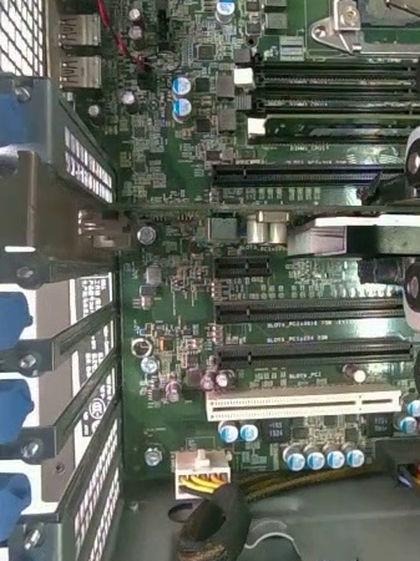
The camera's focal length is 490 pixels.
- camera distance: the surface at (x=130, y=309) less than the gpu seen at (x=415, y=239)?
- No.
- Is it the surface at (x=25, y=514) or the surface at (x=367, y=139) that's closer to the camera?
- The surface at (x=25, y=514).
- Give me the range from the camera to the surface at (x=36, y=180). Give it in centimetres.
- Around 10.8 centimeters.
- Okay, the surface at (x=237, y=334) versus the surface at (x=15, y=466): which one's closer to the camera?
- The surface at (x=15, y=466).
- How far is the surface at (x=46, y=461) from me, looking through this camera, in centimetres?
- Around 12.3 centimeters.
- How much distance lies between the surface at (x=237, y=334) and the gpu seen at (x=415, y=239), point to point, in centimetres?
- Around 11.6 centimeters.
